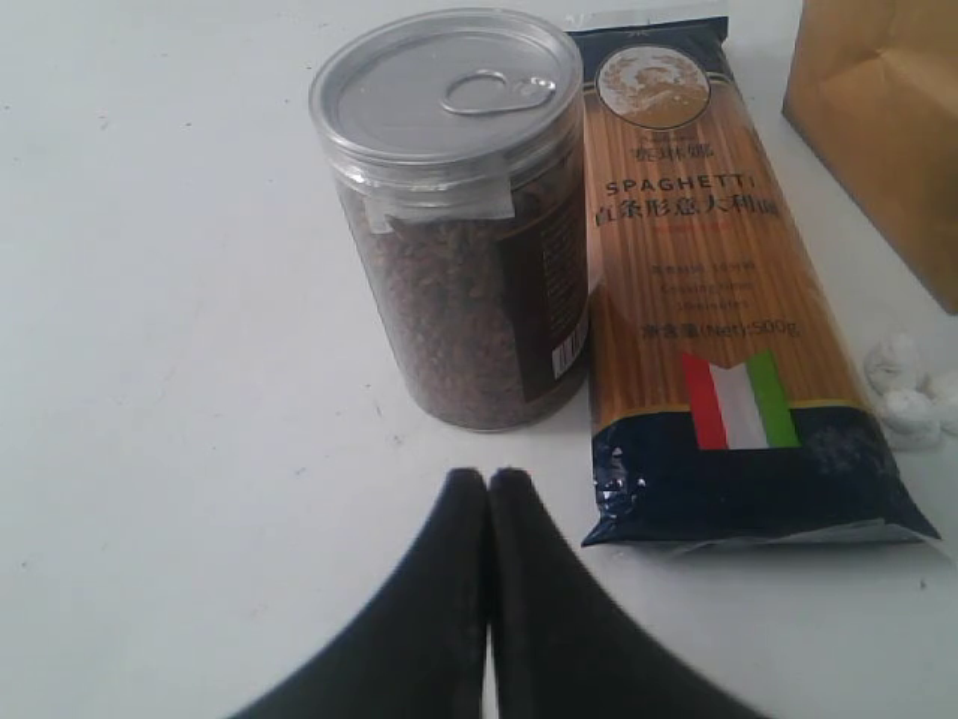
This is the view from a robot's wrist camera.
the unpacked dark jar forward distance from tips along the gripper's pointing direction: 9 cm
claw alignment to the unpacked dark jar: left 1 cm; up 3 cm
